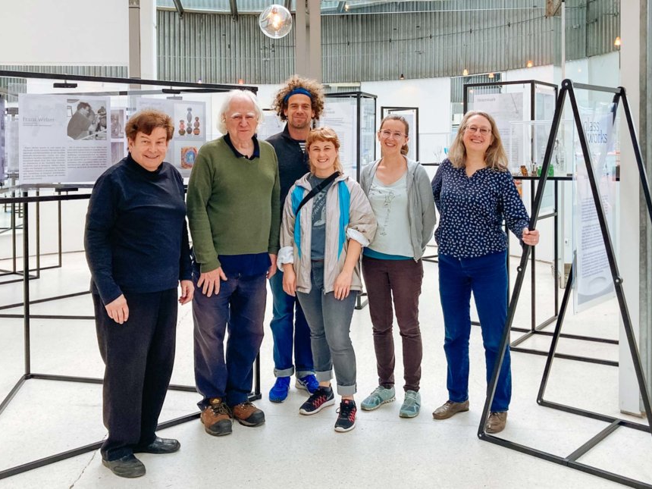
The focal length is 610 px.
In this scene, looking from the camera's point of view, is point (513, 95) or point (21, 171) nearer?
point (21, 171)

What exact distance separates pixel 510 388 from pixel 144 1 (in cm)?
587

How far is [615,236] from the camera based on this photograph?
10.9 ft

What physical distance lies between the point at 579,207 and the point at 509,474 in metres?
1.26

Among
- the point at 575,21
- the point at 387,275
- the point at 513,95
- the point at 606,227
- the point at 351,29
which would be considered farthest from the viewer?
the point at 351,29

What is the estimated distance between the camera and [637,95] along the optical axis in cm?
316

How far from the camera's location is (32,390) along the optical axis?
3.80 m

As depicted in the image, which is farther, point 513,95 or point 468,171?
point 513,95

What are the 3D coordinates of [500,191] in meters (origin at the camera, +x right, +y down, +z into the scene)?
(0.87, -0.26, 3.00)

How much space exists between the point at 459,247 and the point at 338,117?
3.10m

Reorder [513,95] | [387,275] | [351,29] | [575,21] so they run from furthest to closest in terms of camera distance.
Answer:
1. [351,29]
2. [575,21]
3. [513,95]
4. [387,275]

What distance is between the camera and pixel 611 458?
2.82 m

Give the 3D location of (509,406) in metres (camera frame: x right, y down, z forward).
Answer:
(1.02, 0.90, 3.37)

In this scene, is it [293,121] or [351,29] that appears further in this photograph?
[351,29]

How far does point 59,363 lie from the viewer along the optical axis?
435cm

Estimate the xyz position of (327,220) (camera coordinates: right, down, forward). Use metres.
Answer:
(0.01, -0.12, 3.07)

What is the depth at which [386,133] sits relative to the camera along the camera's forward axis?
10.4 ft

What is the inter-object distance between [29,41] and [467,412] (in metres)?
6.30

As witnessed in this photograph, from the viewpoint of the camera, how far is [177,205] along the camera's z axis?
273 cm

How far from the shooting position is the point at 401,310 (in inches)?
127

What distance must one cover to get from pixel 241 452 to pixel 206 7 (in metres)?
11.3

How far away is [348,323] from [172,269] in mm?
947

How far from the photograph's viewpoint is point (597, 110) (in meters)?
3.23
